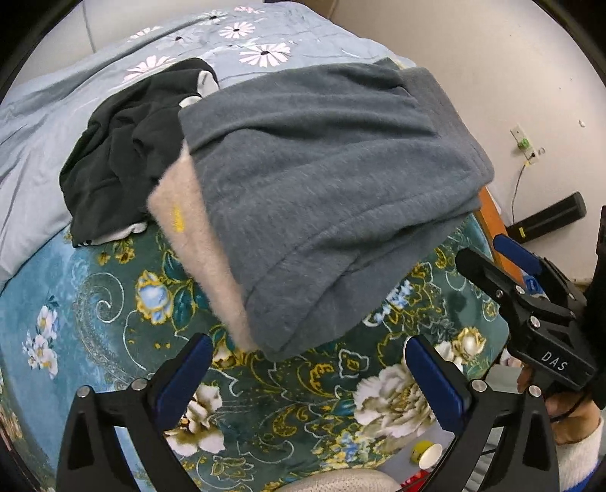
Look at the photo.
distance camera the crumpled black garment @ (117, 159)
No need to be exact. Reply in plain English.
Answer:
Its depth is about 10 inches.
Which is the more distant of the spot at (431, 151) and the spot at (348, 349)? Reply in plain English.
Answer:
Farther: the spot at (348, 349)
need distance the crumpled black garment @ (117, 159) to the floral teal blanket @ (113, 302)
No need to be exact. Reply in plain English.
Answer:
Looks like 9 inches.
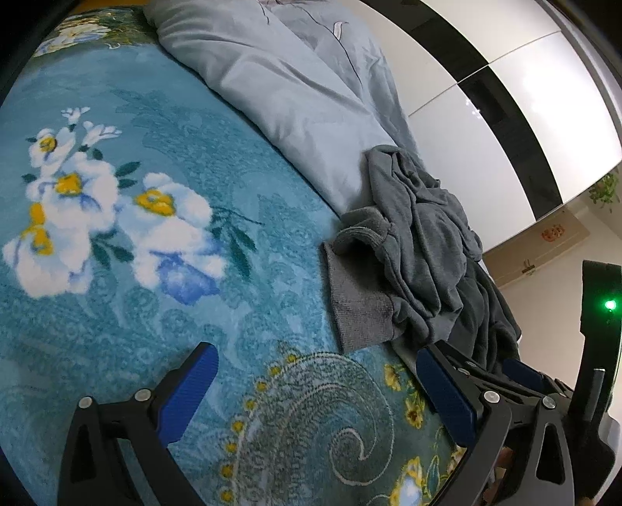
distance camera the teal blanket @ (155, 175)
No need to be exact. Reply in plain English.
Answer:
Its depth is about 5 inches.
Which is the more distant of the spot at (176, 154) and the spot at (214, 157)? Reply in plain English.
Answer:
Farther: the spot at (214, 157)
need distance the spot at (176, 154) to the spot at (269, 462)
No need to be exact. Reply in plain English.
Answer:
Looks like 9 inches.
